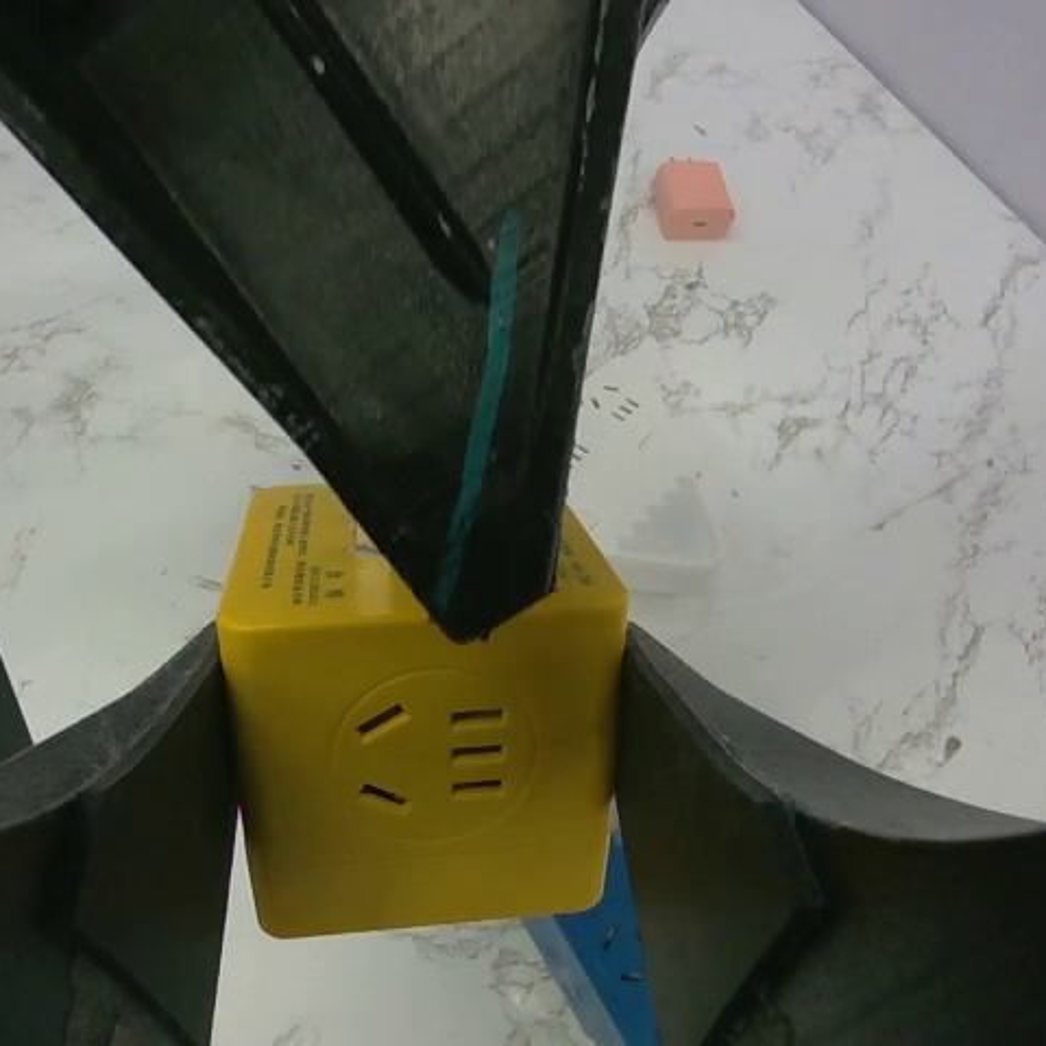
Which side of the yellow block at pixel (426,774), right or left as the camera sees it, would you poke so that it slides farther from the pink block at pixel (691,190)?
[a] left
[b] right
[b]
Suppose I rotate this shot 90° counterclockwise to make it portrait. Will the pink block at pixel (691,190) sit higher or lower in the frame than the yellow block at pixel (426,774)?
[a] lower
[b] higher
[b]
